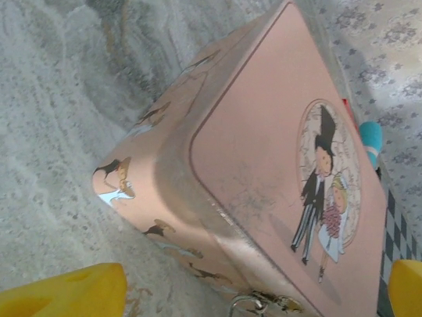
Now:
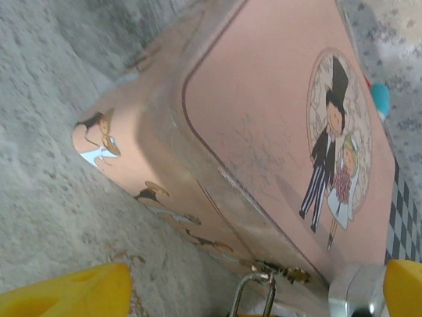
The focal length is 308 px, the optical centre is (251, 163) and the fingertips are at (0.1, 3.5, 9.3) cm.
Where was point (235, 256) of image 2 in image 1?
[234, 287]
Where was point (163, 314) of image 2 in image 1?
out of view
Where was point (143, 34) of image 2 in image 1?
[154, 90]
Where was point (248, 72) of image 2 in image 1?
[246, 128]
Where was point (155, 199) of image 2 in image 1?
[162, 235]
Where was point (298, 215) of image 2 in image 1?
[290, 249]
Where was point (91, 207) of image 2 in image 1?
[107, 244]
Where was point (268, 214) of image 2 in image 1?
[262, 248]
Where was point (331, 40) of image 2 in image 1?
[319, 92]
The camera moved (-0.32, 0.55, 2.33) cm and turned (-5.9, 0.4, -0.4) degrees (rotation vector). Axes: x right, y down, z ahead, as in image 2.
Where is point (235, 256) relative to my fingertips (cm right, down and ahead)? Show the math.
In image 1: (234, 287)
Lens distortion: small
Corrected for the turn = (234, 287) rotated by (5.9, -0.4, 0.4) degrees = (232, 251)
Disparity in y = 251 - 256 = -5 px, too small to triangulate
Estimated depth ~ 19.8 cm
Right of the camera = (x - centre x) * depth / focal length = (235 - 251) * 19.8 / 308 = -1.0 cm
Down from the camera = (y - centre y) * depth / focal length = (256 - 163) * 19.8 / 308 = 6.0 cm
Offset = (right, down, depth) - fingertips = (-1.0, 6.0, 19.8) - (0.1, 3.5, 9.3) = (-1.1, 2.5, 10.5) cm
Would closing now pinch that exact spot? no
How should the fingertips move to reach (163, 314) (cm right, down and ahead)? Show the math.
In image 1: out of view, so can't triangulate
Estimated depth ~ 18.8 cm
Right of the camera = (x - centre x) * depth / focal length = (163 - 251) * 18.8 / 308 = -5.4 cm
Down from the camera = (y - centre y) * depth / focal length = (314 - 163) * 18.8 / 308 = 9.2 cm
Offset = (right, down, depth) - fingertips = (-5.4, 9.2, 18.8) - (0.1, 3.5, 9.3) = (-5.5, 5.7, 9.5) cm
Would closing now pinch that exact spot? no
